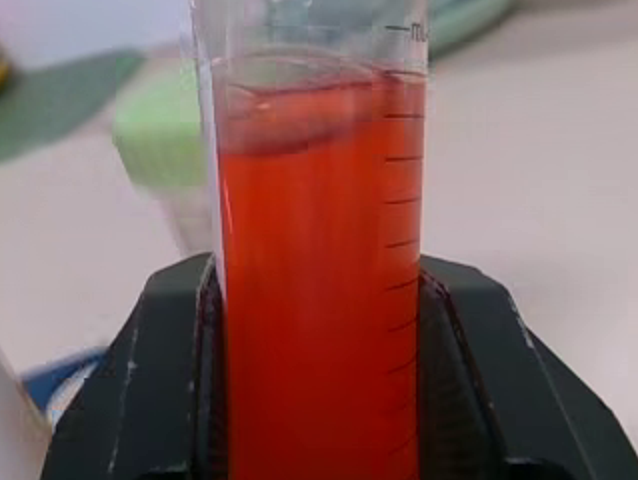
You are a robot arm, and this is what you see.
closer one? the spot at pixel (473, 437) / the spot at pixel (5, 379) The spot at pixel (473, 437) sits closer.
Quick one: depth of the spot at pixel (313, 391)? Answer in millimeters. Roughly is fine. Approximately 87 mm.
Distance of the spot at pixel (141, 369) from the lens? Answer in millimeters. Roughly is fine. The spot at pixel (141, 369) sits about 74 mm away.
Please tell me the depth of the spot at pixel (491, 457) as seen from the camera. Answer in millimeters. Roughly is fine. I'd say 68 mm.
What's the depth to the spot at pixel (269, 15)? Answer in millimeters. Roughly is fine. Around 79 mm.
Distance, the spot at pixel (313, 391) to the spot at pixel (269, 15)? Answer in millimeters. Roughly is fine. It's about 40 mm.
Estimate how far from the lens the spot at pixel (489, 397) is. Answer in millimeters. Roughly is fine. Estimated at 72 mm.
